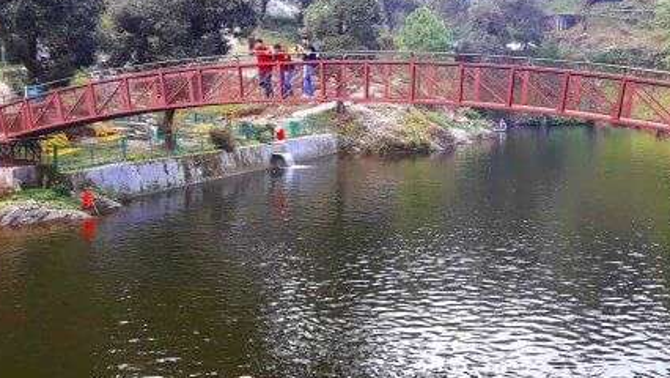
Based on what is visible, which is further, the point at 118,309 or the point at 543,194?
the point at 543,194

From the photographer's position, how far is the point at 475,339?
23.6 meters

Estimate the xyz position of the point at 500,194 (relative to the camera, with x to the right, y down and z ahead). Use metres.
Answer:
(8.98, 0.30, 46.79)

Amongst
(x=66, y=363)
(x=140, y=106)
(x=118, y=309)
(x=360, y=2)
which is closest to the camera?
(x=66, y=363)

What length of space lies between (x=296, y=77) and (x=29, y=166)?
14.0 m

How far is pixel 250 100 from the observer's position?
112 ft

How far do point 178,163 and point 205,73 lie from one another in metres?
13.4

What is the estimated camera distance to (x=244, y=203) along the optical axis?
44.0 m

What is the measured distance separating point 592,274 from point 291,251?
37.1 feet

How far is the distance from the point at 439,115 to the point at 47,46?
128 feet

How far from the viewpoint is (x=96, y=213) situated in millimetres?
40042

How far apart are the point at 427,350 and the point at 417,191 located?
25379 millimetres

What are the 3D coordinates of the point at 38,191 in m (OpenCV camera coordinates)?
(-13.23, 0.09, 39.63)

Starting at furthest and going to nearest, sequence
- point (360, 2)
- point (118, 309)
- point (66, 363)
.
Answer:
point (360, 2)
point (118, 309)
point (66, 363)

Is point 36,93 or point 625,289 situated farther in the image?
point 36,93

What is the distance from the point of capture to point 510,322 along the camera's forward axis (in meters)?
25.0

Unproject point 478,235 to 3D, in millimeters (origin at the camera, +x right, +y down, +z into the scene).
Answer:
(6025, 1940, 36271)

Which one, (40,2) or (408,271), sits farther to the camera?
(40,2)

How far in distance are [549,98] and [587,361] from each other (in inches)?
436

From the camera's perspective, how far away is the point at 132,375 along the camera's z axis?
2139 cm

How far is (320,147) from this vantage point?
63526 millimetres

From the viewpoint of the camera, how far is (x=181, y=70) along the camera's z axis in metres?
36.2

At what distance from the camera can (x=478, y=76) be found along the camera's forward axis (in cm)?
3033
